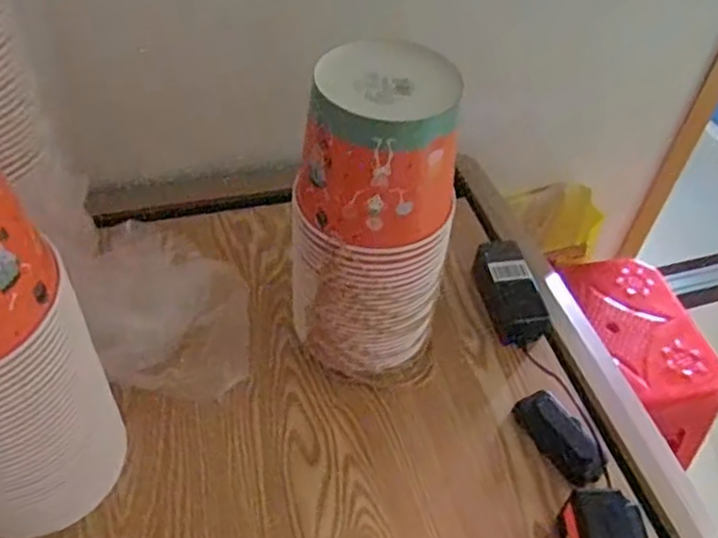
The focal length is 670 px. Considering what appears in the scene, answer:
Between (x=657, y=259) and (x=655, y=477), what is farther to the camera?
(x=657, y=259)

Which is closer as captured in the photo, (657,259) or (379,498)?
(379,498)

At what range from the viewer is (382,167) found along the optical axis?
1.831ft

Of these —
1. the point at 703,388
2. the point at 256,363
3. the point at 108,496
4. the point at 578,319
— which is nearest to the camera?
the point at 108,496

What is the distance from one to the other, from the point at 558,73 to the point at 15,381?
112.2cm

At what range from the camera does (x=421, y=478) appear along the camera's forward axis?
68.5cm

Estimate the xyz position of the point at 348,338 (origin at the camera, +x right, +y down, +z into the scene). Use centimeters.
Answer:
(-1.2, 7.3, 69.7)

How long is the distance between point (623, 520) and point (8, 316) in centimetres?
53.0

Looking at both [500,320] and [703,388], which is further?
[703,388]

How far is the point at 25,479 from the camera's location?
579 mm

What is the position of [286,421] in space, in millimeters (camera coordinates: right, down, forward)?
(-78, 163, 714)

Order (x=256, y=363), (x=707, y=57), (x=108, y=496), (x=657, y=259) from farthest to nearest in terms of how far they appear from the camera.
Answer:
1. (x=657, y=259)
2. (x=707, y=57)
3. (x=256, y=363)
4. (x=108, y=496)

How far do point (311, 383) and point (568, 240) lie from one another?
2.249ft

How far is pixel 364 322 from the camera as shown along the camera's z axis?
2.249 ft

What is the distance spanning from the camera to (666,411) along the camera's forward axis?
1.049 metres

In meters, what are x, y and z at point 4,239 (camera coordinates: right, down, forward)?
(-0.225, -0.019, 0.423)

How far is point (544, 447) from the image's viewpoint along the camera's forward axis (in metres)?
0.709

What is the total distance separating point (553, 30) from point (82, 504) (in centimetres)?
113.6

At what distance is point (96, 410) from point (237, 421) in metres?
0.145

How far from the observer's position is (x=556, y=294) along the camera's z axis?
0.909 m

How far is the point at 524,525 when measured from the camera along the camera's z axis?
65.8 cm

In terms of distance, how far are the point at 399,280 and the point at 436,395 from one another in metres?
0.172

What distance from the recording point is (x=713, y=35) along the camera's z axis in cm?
120.4
